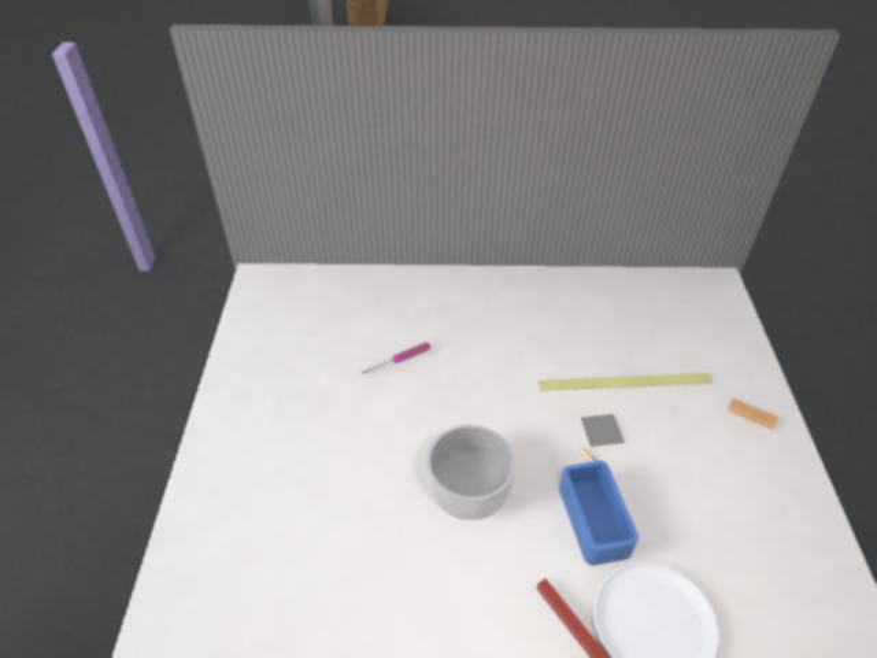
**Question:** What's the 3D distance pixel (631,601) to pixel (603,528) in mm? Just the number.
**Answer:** 99

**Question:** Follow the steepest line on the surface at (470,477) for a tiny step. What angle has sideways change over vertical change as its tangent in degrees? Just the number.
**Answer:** 90

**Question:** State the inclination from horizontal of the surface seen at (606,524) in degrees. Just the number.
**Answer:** 0

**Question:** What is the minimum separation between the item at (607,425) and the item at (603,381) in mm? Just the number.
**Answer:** 54

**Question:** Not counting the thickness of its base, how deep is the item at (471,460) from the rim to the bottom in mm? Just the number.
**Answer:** 56

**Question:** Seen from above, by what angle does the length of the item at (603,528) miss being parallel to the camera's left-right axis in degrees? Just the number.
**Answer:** 79

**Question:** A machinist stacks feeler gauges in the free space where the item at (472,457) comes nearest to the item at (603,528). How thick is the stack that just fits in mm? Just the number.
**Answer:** 66

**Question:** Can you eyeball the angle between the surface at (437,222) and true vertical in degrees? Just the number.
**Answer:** 0

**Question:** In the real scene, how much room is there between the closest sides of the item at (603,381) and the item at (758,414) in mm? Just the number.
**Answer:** 40

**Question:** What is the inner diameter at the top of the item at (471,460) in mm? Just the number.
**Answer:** 111

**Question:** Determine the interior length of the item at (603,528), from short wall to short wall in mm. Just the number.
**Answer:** 113

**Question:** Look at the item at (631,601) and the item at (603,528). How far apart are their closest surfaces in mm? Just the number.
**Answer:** 11

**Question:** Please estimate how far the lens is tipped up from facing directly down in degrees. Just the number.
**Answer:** 44

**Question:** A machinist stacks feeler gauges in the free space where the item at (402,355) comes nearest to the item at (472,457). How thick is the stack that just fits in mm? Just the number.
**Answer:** 191

